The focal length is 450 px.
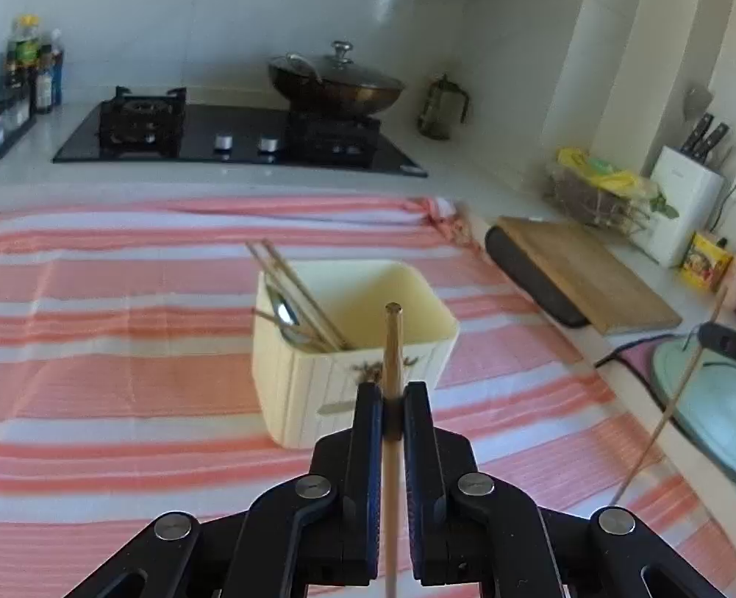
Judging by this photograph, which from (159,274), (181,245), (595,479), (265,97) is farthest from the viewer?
(265,97)

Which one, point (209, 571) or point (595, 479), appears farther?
point (595, 479)

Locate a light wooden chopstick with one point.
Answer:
[392, 456]

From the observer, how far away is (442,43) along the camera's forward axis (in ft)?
3.933

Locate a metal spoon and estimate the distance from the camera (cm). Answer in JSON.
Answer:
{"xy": [285, 312], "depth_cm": 37.6}

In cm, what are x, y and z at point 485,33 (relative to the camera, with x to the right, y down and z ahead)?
(32.1, -73.3, 107.2)

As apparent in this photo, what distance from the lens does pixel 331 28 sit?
109.0 cm

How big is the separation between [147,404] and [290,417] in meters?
0.146

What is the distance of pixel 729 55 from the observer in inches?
27.94

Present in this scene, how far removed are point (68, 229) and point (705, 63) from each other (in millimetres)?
1336

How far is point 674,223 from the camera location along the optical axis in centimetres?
81.7

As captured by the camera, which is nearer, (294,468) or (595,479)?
(294,468)

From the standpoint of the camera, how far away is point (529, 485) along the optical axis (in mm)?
411

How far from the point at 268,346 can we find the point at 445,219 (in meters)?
0.539

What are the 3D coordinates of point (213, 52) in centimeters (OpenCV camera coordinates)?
(-41.6, -64.5, 102.6)

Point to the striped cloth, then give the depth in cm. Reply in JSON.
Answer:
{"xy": [98, 382], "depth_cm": 38.9}

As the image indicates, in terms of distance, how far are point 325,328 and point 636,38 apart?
1.023 m

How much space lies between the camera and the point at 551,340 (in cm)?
61.8

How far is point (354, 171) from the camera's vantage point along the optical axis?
857mm

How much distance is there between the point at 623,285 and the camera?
669mm
